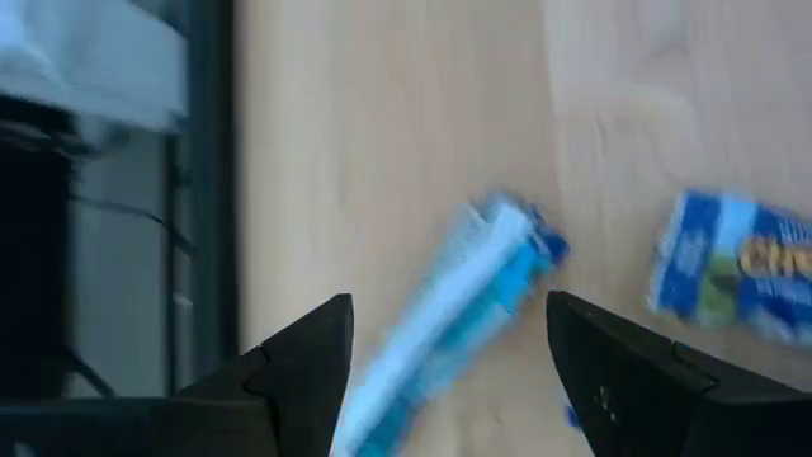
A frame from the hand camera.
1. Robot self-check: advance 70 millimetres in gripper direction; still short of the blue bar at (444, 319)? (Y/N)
N
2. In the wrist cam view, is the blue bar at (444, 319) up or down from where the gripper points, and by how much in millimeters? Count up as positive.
-30
